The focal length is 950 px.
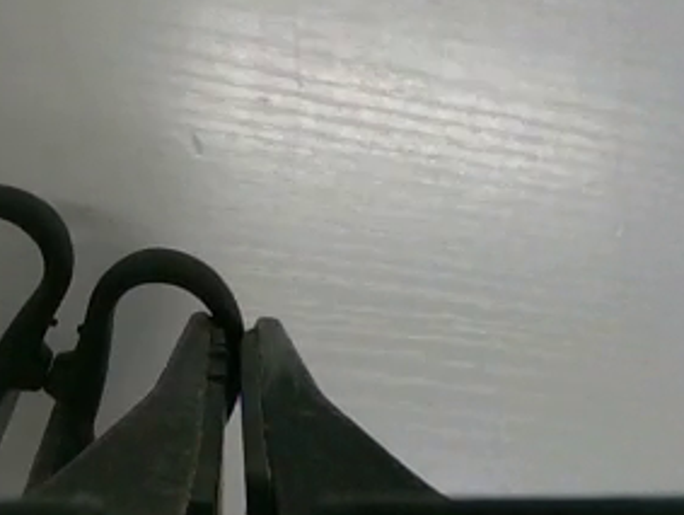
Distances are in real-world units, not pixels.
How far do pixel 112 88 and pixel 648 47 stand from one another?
0.10m

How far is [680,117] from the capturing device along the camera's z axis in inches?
7.51

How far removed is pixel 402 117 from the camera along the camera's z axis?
0.18 meters

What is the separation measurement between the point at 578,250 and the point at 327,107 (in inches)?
2.29

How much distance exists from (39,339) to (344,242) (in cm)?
5.8

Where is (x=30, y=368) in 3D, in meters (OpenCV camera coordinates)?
(-0.053, 0.019, 0.158)

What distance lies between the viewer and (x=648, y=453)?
0.20 m

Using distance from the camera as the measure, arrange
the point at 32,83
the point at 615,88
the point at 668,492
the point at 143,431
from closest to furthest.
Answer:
the point at 143,431, the point at 32,83, the point at 615,88, the point at 668,492

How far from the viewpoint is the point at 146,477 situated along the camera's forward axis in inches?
3.33

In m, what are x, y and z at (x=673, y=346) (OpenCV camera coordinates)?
(0.066, 0.018, 0.201)

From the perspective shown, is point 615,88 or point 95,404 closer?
point 95,404

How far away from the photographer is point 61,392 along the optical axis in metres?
0.16

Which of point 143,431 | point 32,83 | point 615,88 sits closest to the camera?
point 143,431

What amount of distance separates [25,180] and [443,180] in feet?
0.25

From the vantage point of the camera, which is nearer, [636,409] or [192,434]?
[192,434]

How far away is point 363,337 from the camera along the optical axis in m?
0.18

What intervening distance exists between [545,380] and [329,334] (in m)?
0.04

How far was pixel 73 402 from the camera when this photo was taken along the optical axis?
0.16 meters

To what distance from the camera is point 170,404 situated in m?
0.10

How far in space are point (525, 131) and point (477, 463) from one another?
2.61 inches

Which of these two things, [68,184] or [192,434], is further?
[68,184]

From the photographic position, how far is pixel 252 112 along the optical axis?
170mm

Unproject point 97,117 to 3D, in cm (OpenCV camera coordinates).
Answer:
(-4.3, -2.5, 16.3)
